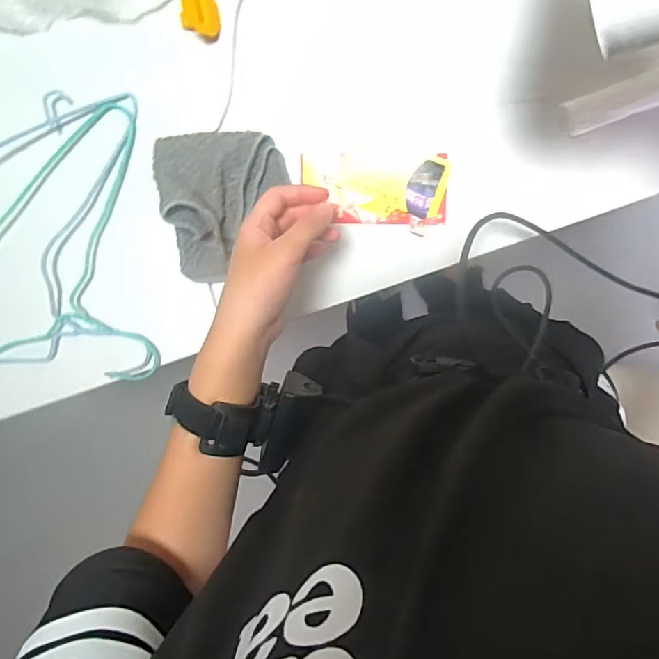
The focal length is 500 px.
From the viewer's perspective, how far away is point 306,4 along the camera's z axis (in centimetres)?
42.8

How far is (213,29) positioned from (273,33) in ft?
0.187

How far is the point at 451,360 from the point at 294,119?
0.893ft

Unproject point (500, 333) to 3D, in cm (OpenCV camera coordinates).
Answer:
(15.0, 0.2, 43.5)

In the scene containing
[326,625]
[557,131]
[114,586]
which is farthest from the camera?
[557,131]

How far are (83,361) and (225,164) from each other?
0.397 metres

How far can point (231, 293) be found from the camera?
1.079 feet

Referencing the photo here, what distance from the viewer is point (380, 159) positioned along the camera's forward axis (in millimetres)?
449

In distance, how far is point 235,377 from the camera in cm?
33.0

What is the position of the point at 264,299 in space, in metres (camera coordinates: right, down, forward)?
(-0.042, -0.021, 0.322)

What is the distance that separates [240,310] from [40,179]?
332mm

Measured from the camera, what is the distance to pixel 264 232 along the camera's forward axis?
1.107ft

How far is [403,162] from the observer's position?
446 mm

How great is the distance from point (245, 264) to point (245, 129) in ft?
0.667

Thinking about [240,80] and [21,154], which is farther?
[21,154]

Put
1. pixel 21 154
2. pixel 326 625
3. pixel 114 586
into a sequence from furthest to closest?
pixel 21 154 > pixel 114 586 > pixel 326 625

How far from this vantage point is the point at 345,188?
0.463m

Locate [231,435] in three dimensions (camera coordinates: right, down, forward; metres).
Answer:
(-0.063, 0.067, 0.332)

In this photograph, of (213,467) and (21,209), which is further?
(21,209)

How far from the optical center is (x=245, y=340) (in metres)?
0.324

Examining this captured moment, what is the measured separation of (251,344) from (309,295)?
0.521 ft

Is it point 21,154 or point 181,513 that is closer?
point 181,513

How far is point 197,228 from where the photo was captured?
0.450 m
